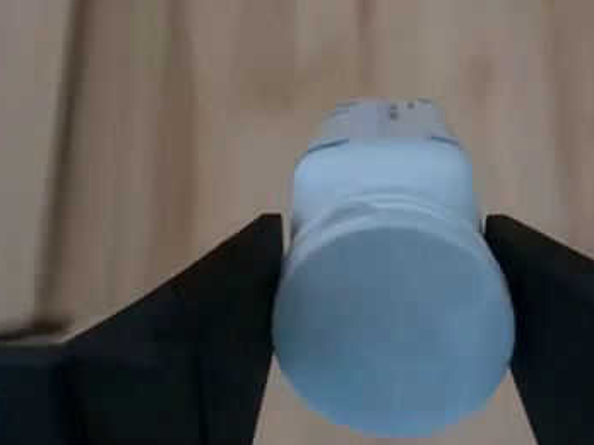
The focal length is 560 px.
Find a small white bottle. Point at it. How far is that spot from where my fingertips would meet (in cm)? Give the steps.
Where the fingertips would meet: pixel (390, 246), depth ≈ 11.0 cm
Small white bottle: pixel (394, 314), depth ≈ 8.3 cm
Ahead = object depth − fingertip depth = 8.3 − 11.0 = -2.7 cm
Right of the fingertips ≈ -0.2 cm
Down from the fingertips ≈ 0.6 cm
Distance = √(ahead² + right² + down²) = √((-2.7)² + (-0.2)² + 0.6²) = 2.8 cm
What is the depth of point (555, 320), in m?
0.08
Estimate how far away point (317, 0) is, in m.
0.40
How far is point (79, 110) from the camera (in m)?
0.37
